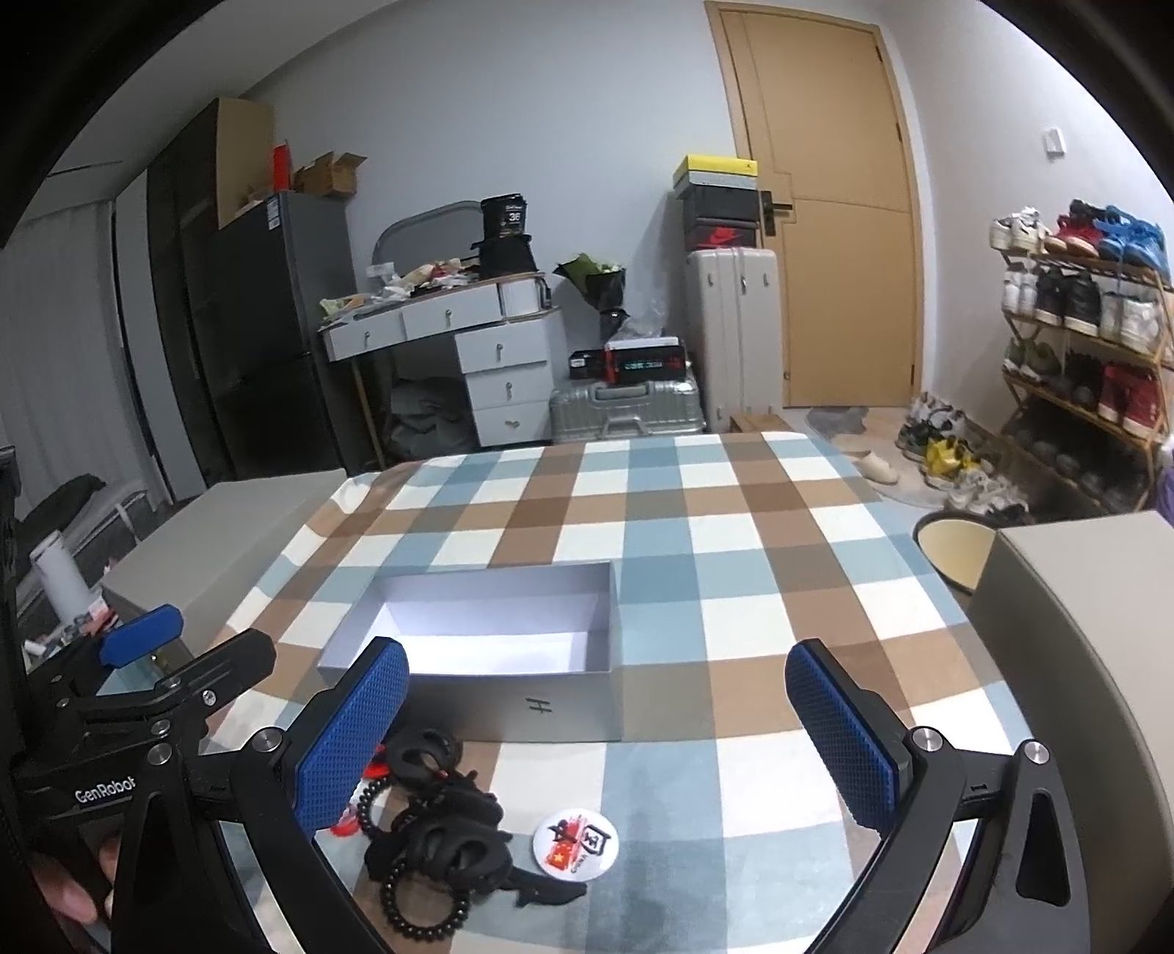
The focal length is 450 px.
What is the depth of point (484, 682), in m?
0.216
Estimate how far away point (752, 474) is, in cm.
50.6
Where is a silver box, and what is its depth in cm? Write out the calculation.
Location: (593, 409)
Edges: (550, 415), (701, 403)
Apparent size = √((701 - 550)² + (415 - 403)²) = 151 px
Physical size ≈ 46.3 cm
Depth = focal length · physical size / apparent size = 450 · 46.3 / 151 = 138.0 cm
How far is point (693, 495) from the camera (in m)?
0.479
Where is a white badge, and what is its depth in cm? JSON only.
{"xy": [577, 842], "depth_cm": 17.8}
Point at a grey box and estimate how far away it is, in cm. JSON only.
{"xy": [511, 650], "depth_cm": 31.1}
